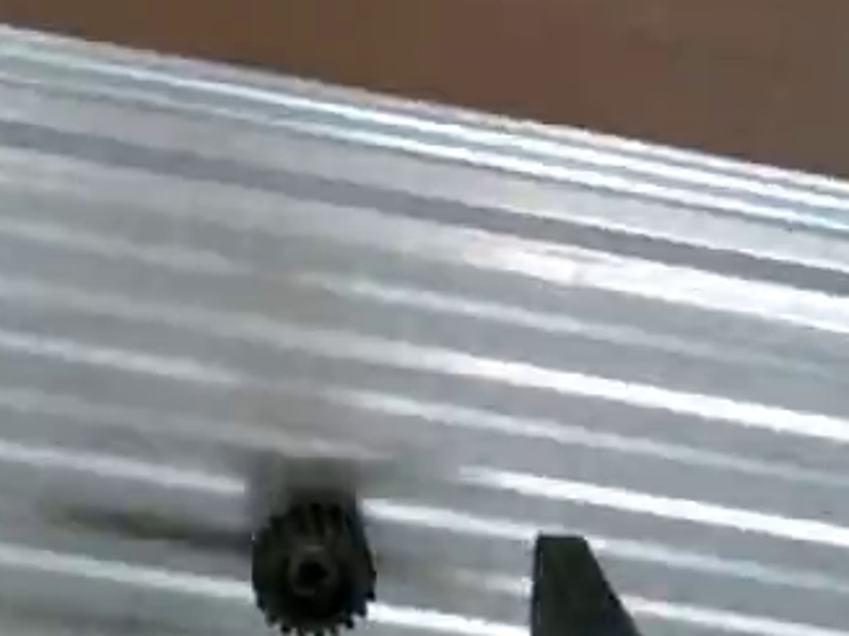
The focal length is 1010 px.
[INFO] the tray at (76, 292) left or right of hand: left
[INFO] pre-approach fingertip alignment for the small dark toothed gear: 11 mm right, then 12 mm down
[INFO] end effector approach distance the tray: 25 mm
[INFO] gripper advance to level with the small dark toothed gear: 19 mm
